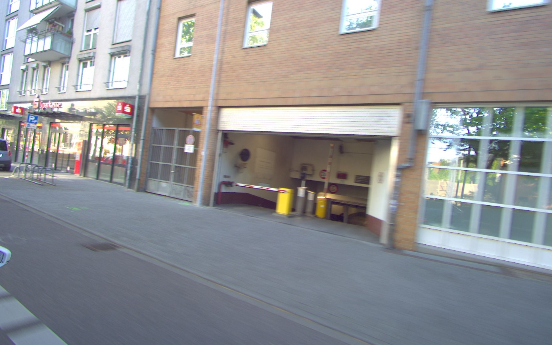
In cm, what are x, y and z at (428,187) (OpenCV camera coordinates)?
(412, 19, 774)

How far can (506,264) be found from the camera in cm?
667

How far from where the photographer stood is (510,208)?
6.80 m

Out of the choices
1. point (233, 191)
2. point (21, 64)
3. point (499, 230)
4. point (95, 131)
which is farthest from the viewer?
point (21, 64)

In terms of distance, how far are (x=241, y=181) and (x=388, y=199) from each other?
24.6 feet

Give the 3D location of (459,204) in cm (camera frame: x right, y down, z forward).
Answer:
(473, 60, 737)

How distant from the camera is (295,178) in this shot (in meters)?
19.0

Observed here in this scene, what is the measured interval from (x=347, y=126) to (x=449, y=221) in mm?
3805

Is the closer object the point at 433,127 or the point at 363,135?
the point at 433,127

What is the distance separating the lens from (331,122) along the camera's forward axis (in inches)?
356

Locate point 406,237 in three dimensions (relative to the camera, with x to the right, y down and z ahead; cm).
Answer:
(350, 150, 770)

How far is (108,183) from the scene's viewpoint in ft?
47.0

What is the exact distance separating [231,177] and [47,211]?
7196mm

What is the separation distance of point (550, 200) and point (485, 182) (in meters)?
1.27

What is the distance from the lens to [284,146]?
17110mm

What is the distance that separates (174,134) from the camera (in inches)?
583

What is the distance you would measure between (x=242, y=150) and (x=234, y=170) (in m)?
1.01

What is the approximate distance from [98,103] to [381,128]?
49.0 ft

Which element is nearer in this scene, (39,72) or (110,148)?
(110,148)

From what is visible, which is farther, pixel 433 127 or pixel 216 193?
pixel 216 193

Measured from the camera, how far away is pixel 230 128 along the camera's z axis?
1108 centimetres

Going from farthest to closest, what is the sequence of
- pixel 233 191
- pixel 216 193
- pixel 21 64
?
1. pixel 21 64
2. pixel 233 191
3. pixel 216 193

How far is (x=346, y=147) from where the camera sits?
1656 centimetres
